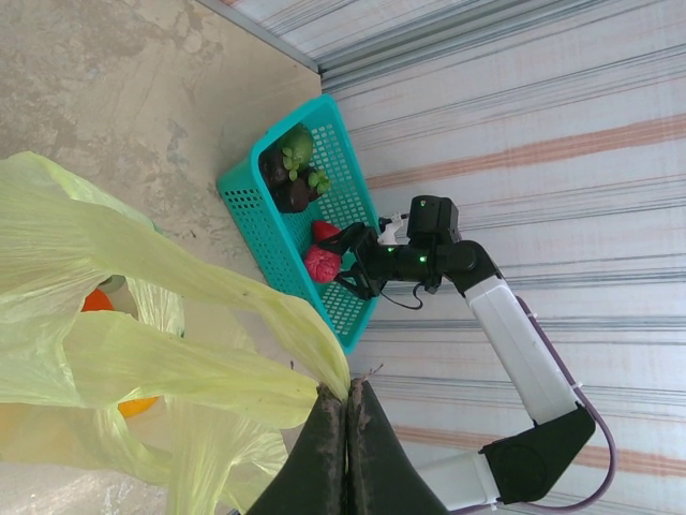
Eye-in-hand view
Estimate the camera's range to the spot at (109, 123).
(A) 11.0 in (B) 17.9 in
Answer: (B) 17.9 in
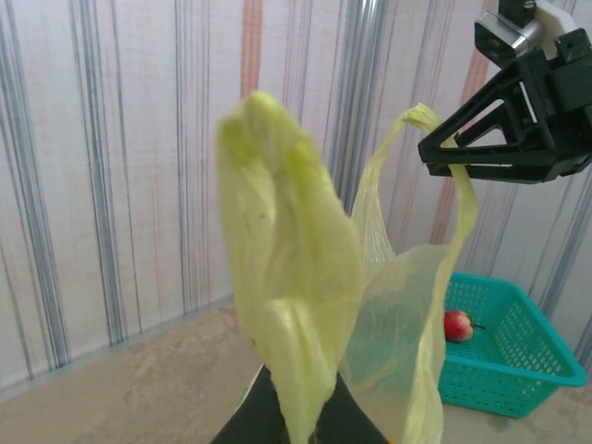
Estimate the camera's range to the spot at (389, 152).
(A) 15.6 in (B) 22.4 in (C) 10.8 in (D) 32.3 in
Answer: (D) 32.3 in
